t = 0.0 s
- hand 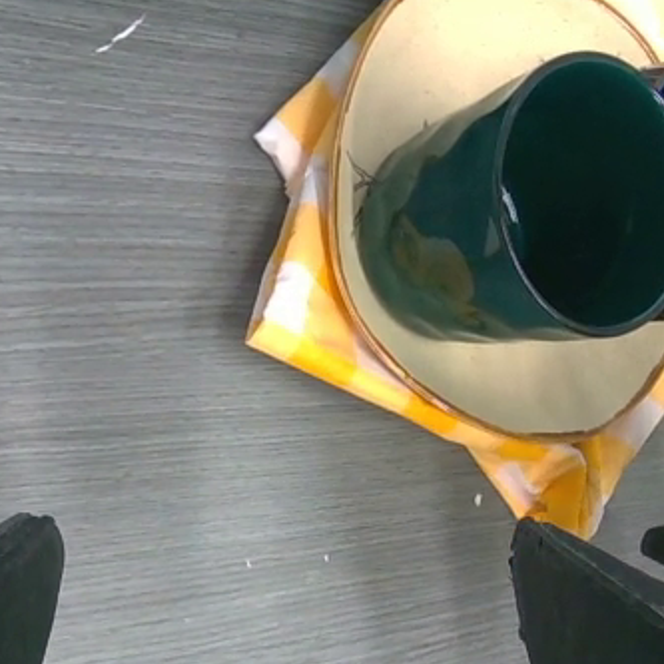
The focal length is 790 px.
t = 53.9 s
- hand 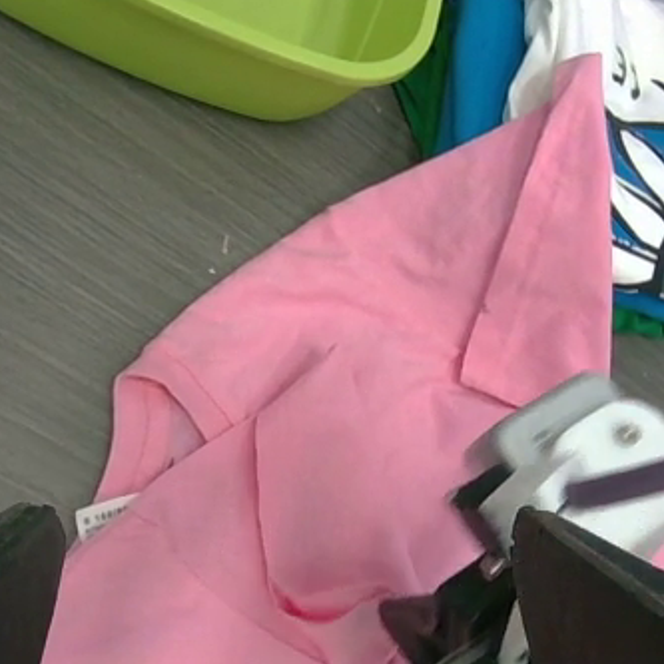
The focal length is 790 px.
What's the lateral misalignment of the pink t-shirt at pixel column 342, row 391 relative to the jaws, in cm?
Roughly 2.5 cm right.

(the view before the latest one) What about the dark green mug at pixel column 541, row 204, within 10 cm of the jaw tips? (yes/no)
No

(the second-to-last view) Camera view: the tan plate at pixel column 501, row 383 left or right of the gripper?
Right, that's it.

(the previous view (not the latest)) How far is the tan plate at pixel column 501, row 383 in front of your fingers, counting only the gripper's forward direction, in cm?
About 14.3 cm along the axis.

